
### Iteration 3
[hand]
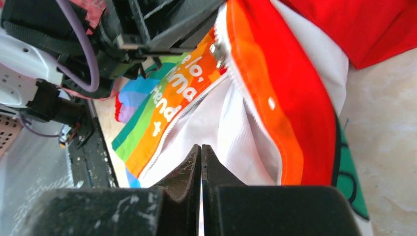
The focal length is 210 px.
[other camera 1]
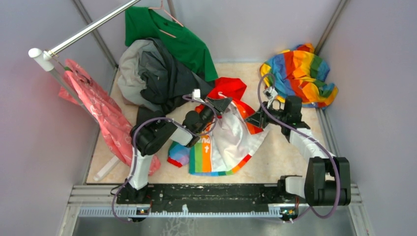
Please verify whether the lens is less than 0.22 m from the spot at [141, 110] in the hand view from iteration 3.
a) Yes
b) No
b

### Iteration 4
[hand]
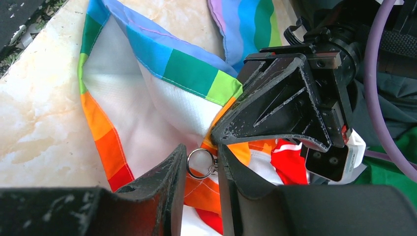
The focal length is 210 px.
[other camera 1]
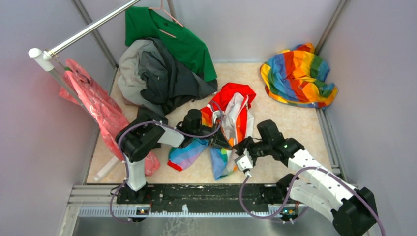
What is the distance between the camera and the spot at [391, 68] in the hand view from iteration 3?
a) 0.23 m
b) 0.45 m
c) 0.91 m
a
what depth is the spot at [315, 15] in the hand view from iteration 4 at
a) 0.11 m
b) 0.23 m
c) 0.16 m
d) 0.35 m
b
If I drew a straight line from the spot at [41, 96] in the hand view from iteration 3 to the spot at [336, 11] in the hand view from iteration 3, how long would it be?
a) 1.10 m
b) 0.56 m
b
